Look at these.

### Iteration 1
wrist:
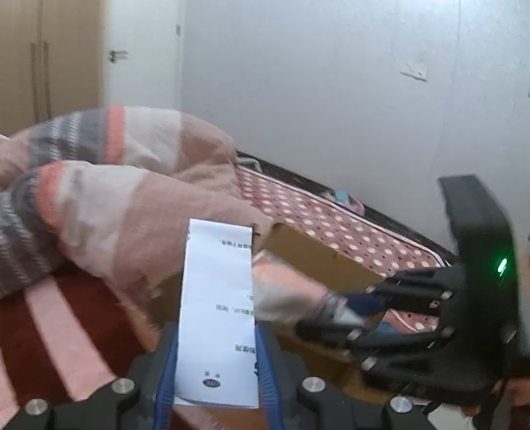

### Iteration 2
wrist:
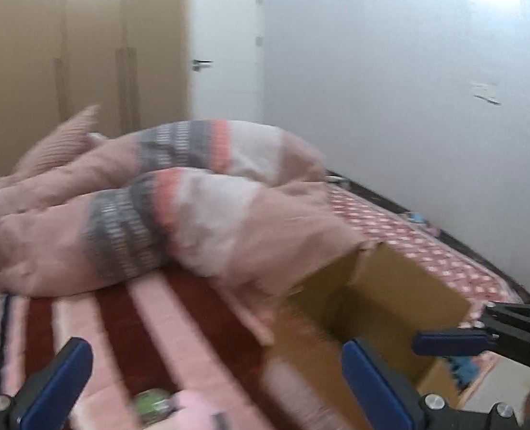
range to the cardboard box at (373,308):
34.3 centimeters
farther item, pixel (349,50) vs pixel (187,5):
Pixel (349,50)
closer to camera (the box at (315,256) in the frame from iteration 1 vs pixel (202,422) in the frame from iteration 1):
Pixel (202,422) in the frame from iteration 1
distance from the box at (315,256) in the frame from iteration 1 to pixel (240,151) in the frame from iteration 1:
244.2 centimeters
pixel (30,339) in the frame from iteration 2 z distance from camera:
34.7 centimeters
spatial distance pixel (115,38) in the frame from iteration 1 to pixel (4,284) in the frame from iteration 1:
258.7 centimeters
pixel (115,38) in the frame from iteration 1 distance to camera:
206.1 centimeters
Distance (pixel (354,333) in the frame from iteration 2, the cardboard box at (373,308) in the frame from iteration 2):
5.5 centimeters
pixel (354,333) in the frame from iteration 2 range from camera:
37.2 centimeters
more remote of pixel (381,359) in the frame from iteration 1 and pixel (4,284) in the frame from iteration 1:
Pixel (4,284) in the frame from iteration 1
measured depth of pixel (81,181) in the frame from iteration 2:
54.6 centimeters
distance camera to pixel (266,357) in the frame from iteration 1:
9.3 centimeters
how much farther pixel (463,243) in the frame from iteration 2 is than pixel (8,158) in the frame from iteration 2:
32.4 centimeters
